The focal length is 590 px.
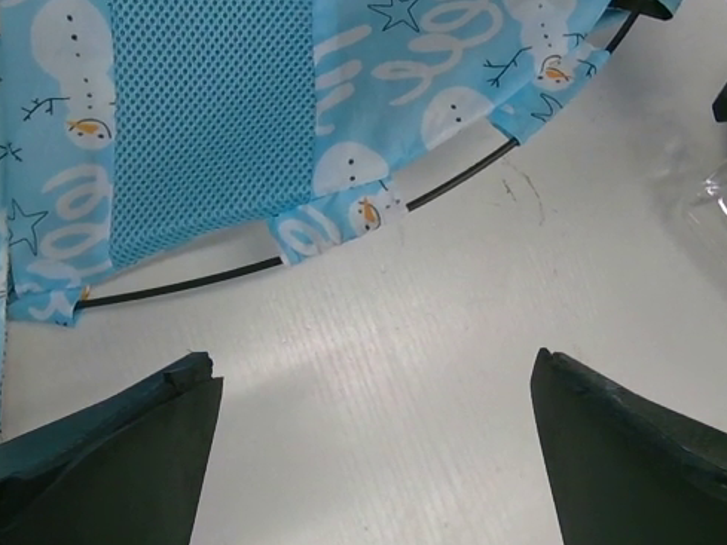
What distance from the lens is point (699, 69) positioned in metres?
0.425

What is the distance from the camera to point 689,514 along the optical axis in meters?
0.073

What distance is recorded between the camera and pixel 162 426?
11.0 cm

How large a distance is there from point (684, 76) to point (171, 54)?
0.359 metres

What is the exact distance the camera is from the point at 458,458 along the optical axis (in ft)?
1.072

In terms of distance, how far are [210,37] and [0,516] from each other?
0.237 m

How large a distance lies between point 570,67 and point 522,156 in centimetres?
10.7

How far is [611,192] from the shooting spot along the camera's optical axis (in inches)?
15.17

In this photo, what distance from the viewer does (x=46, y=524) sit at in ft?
0.238

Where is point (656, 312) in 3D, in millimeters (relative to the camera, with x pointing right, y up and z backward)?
(195, -27, -379)

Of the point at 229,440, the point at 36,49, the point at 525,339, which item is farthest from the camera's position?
the point at 525,339

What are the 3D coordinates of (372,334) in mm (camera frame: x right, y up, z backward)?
(5, -35, -326)

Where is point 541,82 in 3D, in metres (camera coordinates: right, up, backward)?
(0.081, 0.086, -0.263)

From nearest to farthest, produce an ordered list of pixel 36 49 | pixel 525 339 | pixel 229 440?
1. pixel 36 49
2. pixel 229 440
3. pixel 525 339

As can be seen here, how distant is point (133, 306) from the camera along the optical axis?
295 mm

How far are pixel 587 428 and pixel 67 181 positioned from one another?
0.793 ft

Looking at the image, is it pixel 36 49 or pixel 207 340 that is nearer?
pixel 36 49

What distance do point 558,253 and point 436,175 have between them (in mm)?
93

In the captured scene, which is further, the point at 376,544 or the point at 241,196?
the point at 376,544

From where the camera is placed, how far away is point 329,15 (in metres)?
0.273

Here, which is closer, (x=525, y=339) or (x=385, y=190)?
(x=385, y=190)

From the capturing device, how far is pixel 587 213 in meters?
0.377

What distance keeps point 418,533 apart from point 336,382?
0.095 m
